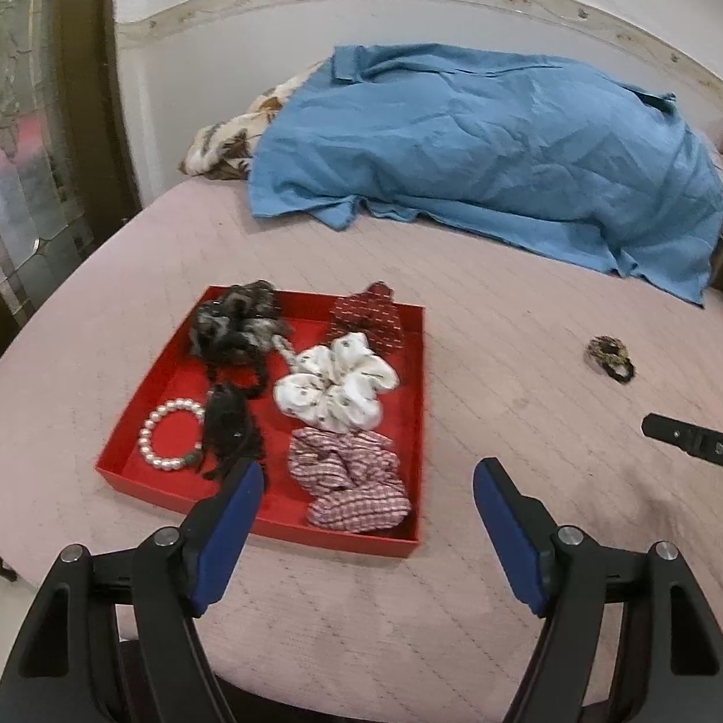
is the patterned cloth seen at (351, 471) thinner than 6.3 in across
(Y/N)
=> Y
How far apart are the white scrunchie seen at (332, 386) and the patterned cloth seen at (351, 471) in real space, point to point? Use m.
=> Roughly 0.071 m in a straight line.
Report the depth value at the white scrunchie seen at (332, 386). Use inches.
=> Its depth is about 10.7 in.
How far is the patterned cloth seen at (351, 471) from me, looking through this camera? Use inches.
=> 9.0 in, roughly.
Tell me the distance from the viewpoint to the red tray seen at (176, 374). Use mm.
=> Close to 310 mm.
